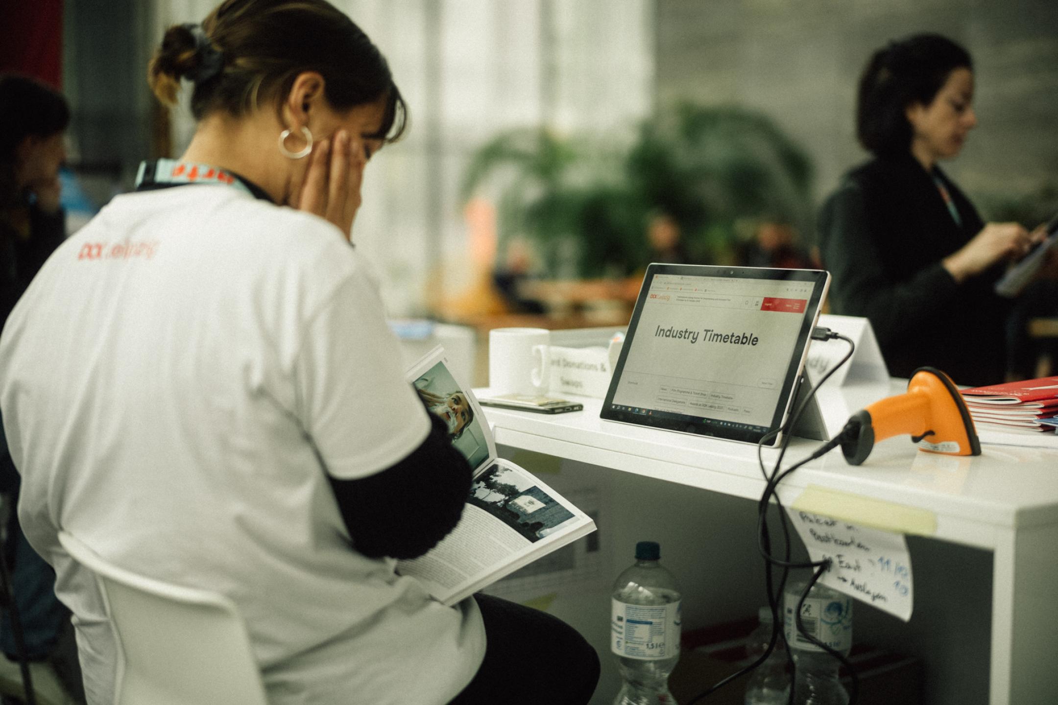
### Give me the width of the orange barcode scanner, please.
0.3 feet

### Looking at the tablet on stand, how wide is it?
0.9 feet

### What's the camera depth reading for the handwritten note paper?
5.1 feet

### Estimate depth: the open magazine.
6.0 feet

